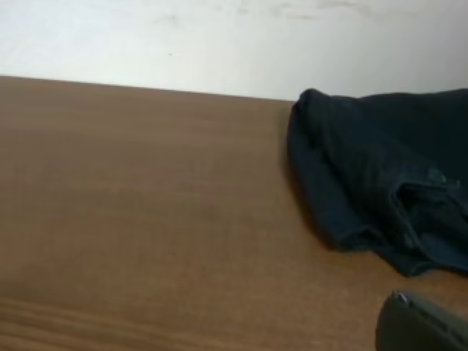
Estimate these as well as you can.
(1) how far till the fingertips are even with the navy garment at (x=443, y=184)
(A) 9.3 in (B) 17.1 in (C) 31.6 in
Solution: A
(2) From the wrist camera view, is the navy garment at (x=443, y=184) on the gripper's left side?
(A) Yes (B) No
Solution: B
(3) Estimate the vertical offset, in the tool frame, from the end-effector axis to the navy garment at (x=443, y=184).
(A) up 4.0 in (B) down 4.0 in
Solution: B
